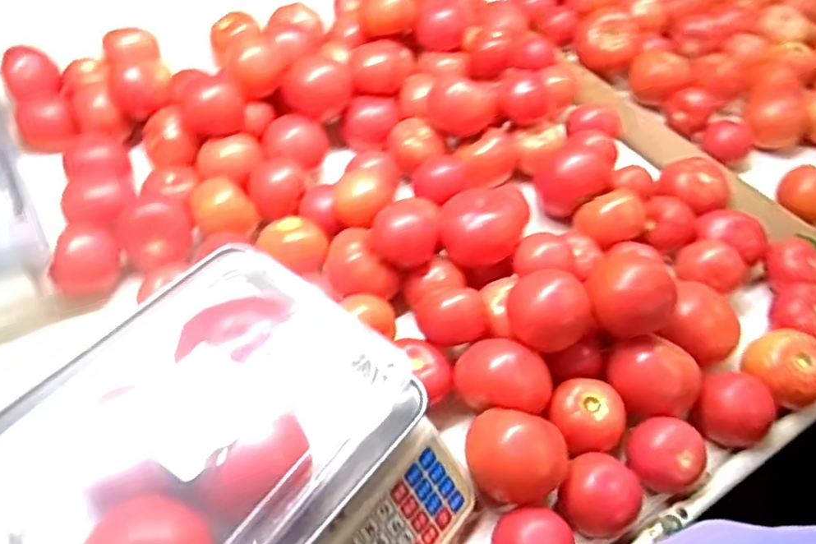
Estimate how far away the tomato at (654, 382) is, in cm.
59.0
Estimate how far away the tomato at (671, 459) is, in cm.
55.4
